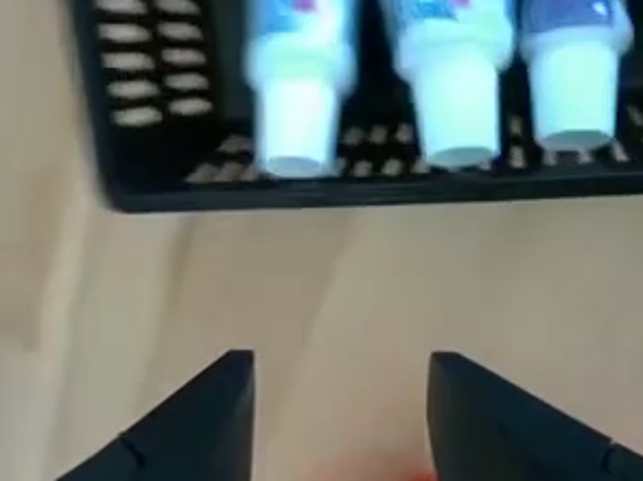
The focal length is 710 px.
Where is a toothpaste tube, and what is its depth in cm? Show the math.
Location: (576, 22)
Edges: (523, 4), (624, 4)
Span in the image = 624 − 523 = 101 px
Actual span ≈ 1.9 cm
Distance from the camera = focal length × actual span / span in the image = 710 × 1.9 / 101 = 13.4 cm
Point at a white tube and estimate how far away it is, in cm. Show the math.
Location: (313, 36)
Edges: (250, 17), (355, 17)
Span in the image = 355 − 250 = 105 px
Actual span ≈ 2.3 cm
Distance from the camera = focal length × actual span / span in the image = 710 × 2.3 / 105 = 15.6 cm
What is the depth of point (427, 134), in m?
0.146
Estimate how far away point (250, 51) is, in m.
0.157
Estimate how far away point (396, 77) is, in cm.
19.3
